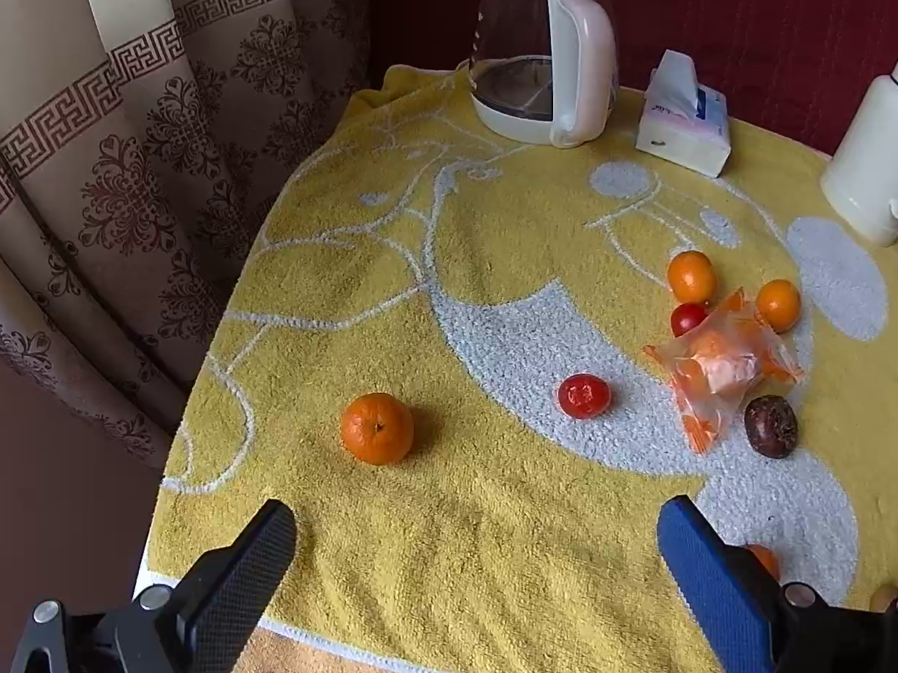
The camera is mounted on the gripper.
gripper opening for the orange seen at (375, 423) (centimetres)	4.0
the red tomato seen at (582, 394) span across (centimetres)	3.1
more distant: the dark purple fruit seen at (769, 420) or the yellow towel seen at (436, 262)	yellow towel
